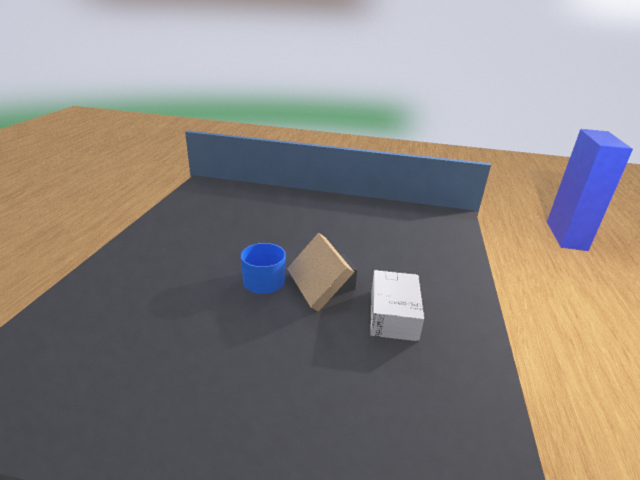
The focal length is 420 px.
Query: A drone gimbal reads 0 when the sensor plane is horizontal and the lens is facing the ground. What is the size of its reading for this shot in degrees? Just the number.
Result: 59
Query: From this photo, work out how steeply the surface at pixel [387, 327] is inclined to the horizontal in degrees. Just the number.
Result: 90
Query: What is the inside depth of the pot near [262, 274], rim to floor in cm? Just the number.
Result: 7.6
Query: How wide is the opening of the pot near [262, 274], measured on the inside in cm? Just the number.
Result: 10.4
